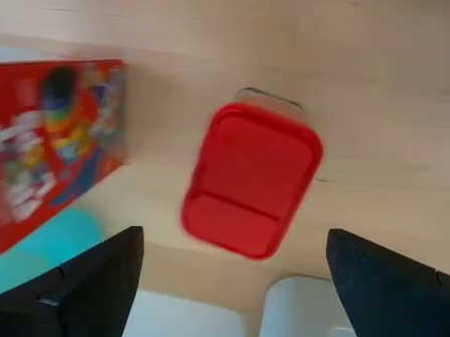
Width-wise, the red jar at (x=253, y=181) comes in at 4.7 centimeters.
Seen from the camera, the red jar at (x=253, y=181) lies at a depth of 13.6 centimeters.
